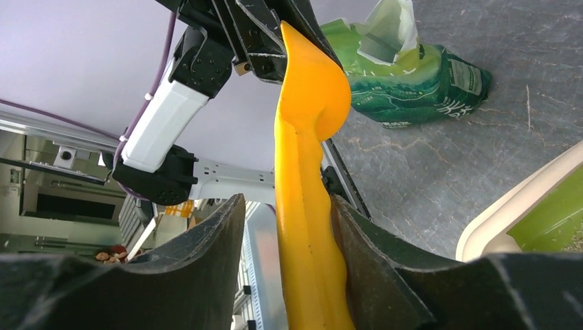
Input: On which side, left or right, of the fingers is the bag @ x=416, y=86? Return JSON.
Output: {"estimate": "right"}
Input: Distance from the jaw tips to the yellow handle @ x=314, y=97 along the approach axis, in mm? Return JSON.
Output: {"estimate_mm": 53}
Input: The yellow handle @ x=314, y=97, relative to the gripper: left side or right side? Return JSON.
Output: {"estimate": "right"}
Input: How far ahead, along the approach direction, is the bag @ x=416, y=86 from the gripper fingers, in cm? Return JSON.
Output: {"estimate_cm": 25.7}
